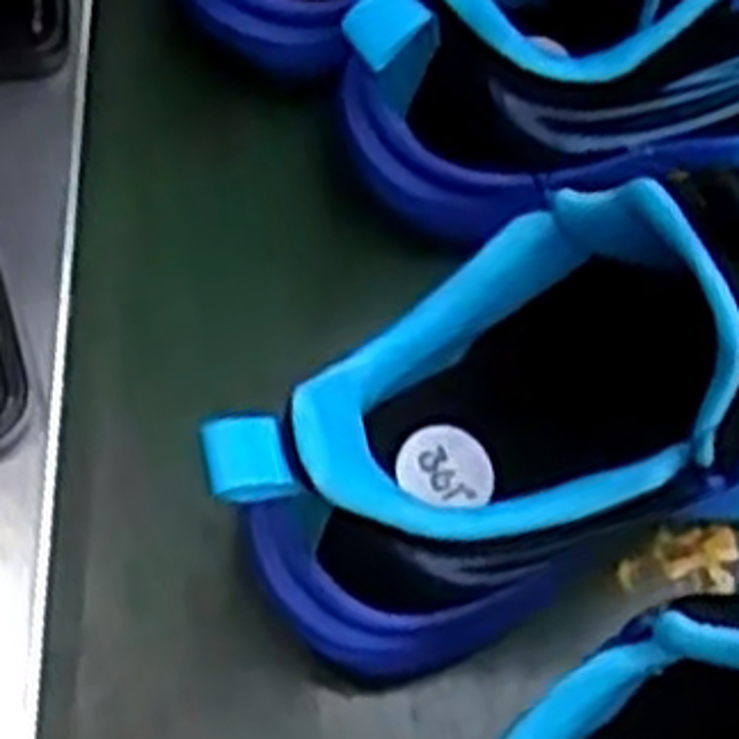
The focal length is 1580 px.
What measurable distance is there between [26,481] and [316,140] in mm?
144

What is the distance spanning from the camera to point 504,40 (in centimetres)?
40.7

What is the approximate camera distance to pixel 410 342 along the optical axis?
1.274ft

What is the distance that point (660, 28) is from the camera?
408 mm

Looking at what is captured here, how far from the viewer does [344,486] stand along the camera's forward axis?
0.356 metres

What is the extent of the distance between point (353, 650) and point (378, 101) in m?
0.157

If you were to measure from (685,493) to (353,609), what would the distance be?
0.094 metres

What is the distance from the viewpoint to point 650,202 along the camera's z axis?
1.108 ft

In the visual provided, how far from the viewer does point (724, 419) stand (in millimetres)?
335

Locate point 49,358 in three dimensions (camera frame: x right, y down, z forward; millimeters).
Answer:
(-89, -3, 437)

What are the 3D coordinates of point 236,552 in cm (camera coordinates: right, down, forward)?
(-3.8, 5.2, 45.3)

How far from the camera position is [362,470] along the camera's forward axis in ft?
1.192

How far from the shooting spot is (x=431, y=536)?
0.367 m

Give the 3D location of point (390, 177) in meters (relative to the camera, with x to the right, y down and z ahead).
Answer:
(0.006, -0.057, 0.469)

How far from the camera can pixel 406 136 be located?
17.92 inches
